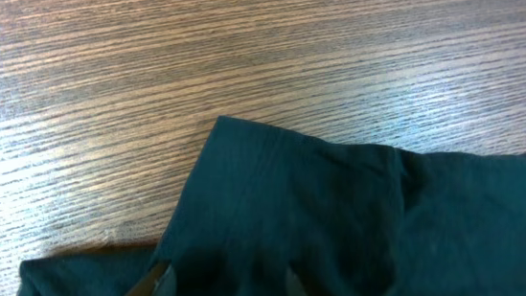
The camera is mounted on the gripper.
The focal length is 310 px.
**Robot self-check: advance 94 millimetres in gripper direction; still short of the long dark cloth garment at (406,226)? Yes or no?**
No.

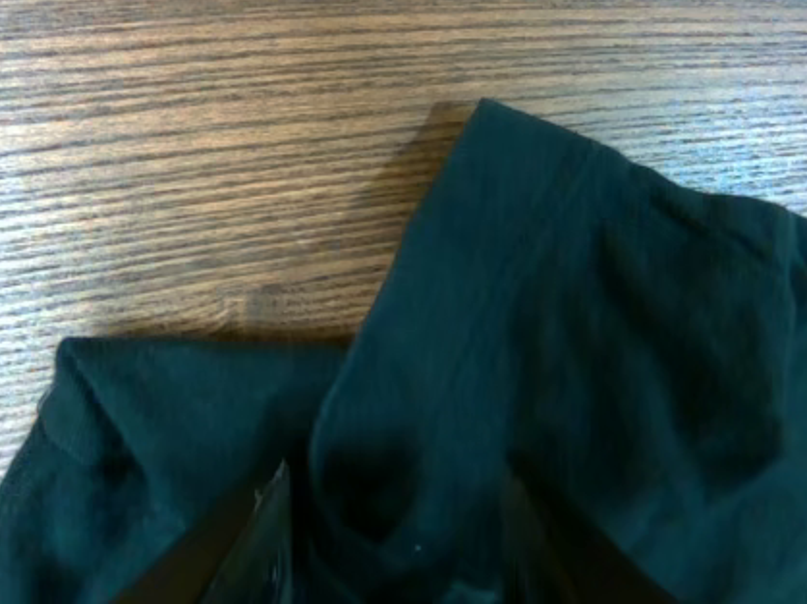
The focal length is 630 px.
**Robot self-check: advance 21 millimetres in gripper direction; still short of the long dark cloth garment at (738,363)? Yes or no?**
Yes.

